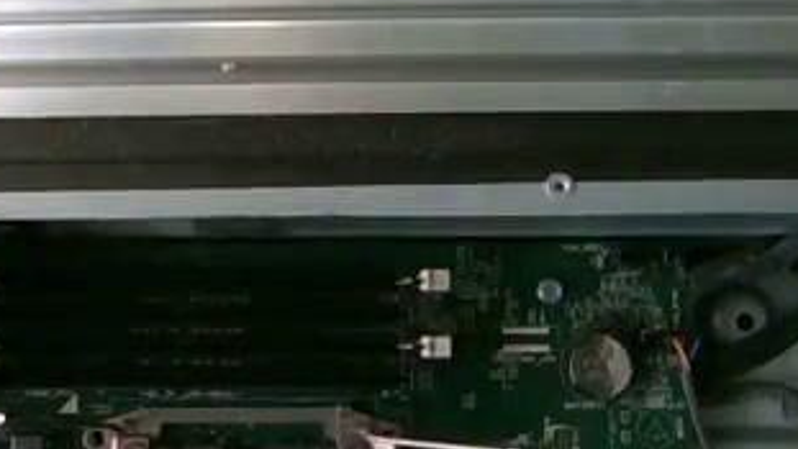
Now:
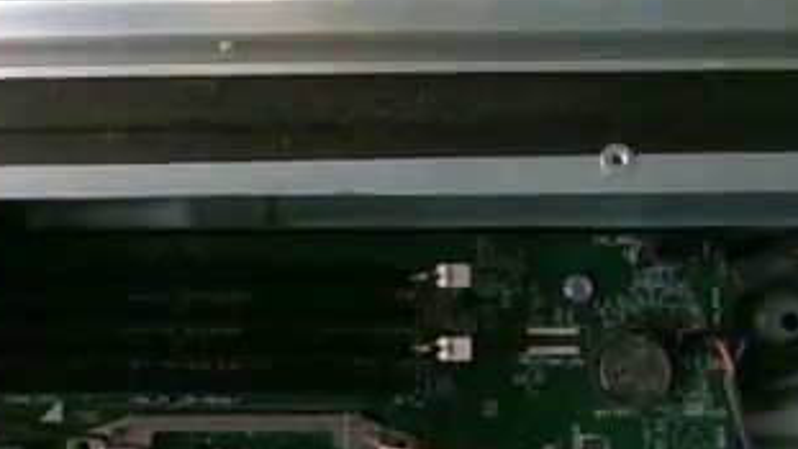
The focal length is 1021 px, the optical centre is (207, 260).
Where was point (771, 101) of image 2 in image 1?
[688, 137]
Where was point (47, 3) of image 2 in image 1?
[63, 28]
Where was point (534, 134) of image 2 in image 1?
[489, 165]
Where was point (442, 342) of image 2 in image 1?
[425, 341]
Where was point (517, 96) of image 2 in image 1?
[474, 133]
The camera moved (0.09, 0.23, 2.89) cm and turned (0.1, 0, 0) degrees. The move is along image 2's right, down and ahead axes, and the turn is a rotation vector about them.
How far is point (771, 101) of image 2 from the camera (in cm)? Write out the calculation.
Match in image 1: (688, 137)
Lens distortion: small
Without the rotation = (688, 137) rotated by (-0.1, 0, 0) degrees = (688, 139)
Parallax in x = 688 - 771 = -83 px
Pixels from centre = 688 - 207 = 481 px
Depth = (focal length · move right - pixels from centre · move ahead) / parallax = (1021 · 0.09 - 481 · 2.89) / (-83) = (91.89 - 1390.09) / (-83) = -1298.2 / (-83) = 15.6 cm
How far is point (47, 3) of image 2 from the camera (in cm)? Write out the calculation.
Match in image 1: (63, 28)
Lens distortion: small
Without the rotation = (63, 28) rotated by (-0.1, 0, 0) degrees = (63, 30)
Parallax in y = 30 - 3 = 27 px
Pixels from centre = 30 - 260 = -230 px
Depth = (focal length · move down - pixels from centre · move ahead) / parallax = (1021 · 0.23 - (-230) · 2.89) / 27 = (234.83 - (-664.7)) / 27 = 899.53 / 27 = 33.3 cm
